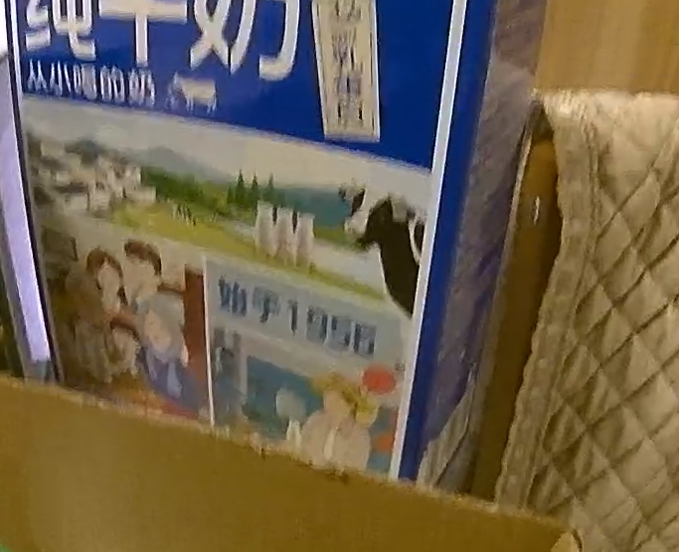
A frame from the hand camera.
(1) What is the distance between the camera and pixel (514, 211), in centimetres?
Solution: Pixel (514, 211) sits about 36.1 cm away.
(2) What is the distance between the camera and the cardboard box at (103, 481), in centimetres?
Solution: The cardboard box at (103, 481) sits about 23.9 cm away.
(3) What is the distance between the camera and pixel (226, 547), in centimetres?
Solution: Pixel (226, 547) sits about 23.5 cm away.
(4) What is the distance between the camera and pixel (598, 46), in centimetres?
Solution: Pixel (598, 46) sits about 37.8 cm away.
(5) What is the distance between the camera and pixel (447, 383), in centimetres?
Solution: Pixel (447, 383) sits about 31.5 cm away.
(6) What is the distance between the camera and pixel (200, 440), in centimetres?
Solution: Pixel (200, 440) sits about 21.4 cm away.
